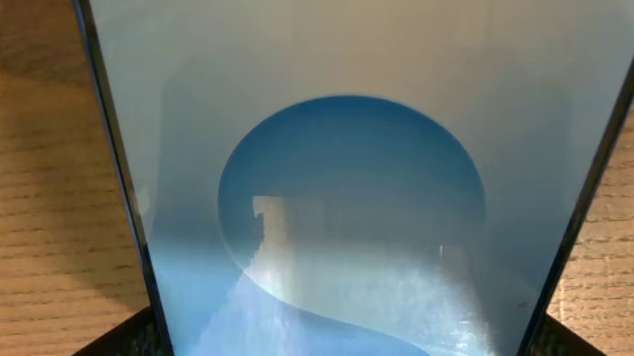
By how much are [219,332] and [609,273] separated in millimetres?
81

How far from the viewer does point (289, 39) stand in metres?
0.063

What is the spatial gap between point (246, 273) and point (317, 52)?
4.2cm

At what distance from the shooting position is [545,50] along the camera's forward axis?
60 millimetres

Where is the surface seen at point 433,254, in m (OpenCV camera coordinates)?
(0.021, 0.014, 0.076)

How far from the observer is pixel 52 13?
0.068 meters

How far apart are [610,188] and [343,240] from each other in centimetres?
4.9

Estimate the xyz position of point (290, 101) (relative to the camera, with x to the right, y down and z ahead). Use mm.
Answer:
(-4, -12, 67)

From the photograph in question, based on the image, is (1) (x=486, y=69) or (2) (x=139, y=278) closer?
(1) (x=486, y=69)

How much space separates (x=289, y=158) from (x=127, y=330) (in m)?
0.044

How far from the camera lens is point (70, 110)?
0.076 metres

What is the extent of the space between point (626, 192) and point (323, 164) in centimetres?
5.5

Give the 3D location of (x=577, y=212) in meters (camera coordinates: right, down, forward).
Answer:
(0.046, 0.006, 0.072)

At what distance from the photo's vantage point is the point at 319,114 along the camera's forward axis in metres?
0.067

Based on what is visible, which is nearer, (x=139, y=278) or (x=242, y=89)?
(x=242, y=89)

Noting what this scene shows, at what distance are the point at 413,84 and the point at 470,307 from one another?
0.045 metres

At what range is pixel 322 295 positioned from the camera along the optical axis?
82 mm

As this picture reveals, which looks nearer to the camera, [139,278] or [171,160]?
[171,160]

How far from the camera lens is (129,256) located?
9.2 cm

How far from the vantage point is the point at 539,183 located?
0.069m

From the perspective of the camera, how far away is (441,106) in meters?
0.065
